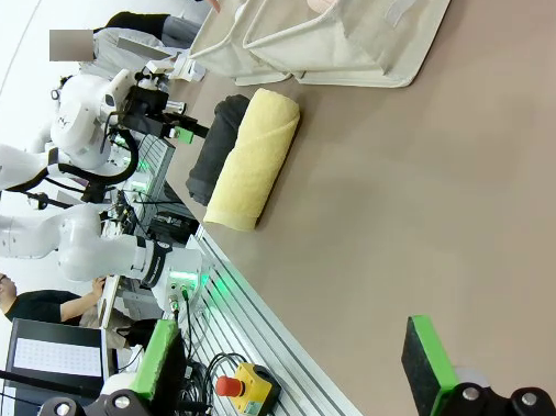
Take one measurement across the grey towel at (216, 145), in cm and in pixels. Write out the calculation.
Real size: about 21.0 cm
Endpoints: (195, 200), (237, 94)
Size in the image = sqrt((237 - 195)^2 + (200 - 94)^2) = 114 px
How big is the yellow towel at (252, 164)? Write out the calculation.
Real size: about 20.8 cm
Endpoints: (227, 226), (281, 95)
Size in the image = sqrt((281 - 227)^2 + (226 - 95)^2) = 142 px
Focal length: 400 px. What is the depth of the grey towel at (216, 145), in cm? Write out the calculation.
Distance = focal length * real size / size in the image = 400 * 21.0 / 114 = 73.7 cm
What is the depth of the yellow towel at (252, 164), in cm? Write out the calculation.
Distance = focal length * real size / size in the image = 400 * 20.8 / 142 = 58.6 cm
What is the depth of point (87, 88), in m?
0.680
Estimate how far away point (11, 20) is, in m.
3.478
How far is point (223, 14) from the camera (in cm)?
82.1
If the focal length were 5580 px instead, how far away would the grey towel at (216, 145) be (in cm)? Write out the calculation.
Distance = focal length * real size / size in the image = 5580 * 21.0 / 114 = 1027.9 cm
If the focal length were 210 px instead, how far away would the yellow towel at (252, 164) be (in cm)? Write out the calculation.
Distance = focal length * real size / size in the image = 210 * 20.8 / 142 = 30.8 cm
